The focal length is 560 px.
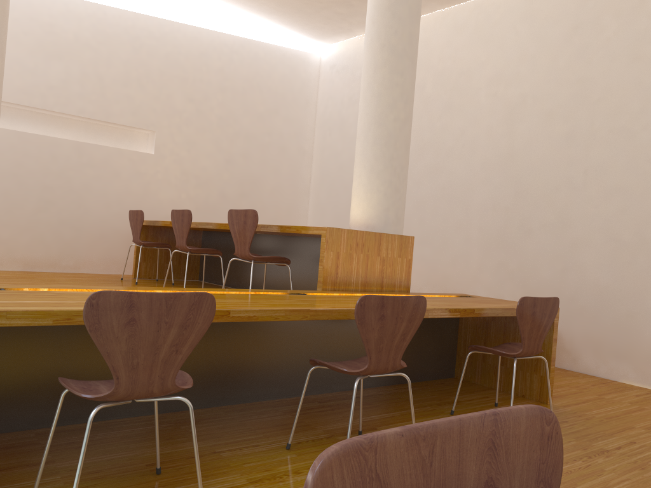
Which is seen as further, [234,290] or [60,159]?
[60,159]

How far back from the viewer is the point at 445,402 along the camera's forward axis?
132 inches

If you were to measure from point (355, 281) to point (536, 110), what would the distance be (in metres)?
2.79

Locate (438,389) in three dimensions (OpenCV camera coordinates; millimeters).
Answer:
(734, 945, 3667)

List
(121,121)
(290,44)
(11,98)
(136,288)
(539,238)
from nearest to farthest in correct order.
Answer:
(136,288) < (539,238) < (11,98) < (121,121) < (290,44)

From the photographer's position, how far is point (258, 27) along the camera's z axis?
7.26m

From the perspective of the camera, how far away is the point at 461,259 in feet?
18.6

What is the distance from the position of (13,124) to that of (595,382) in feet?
19.3

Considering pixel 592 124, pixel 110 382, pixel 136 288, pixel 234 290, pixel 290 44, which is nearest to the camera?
pixel 110 382

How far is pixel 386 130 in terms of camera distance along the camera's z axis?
14.0ft

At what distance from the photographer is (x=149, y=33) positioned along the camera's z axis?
20.7ft

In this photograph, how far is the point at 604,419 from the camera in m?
3.25

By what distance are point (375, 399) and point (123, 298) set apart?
206cm

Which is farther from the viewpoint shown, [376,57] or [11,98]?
[11,98]

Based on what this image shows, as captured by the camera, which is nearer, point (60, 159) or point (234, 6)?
point (60, 159)

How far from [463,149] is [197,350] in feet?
12.8

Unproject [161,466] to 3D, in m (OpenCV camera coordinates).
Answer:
(-0.61, 0.83, 2.09)

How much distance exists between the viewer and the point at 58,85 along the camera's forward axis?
576cm

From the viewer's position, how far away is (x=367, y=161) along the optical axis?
14.1 ft

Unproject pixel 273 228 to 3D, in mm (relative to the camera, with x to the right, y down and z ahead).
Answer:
(-349, -105, 3801)

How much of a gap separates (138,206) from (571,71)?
15.1ft

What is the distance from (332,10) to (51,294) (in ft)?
17.5

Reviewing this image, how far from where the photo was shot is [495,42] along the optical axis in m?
5.54
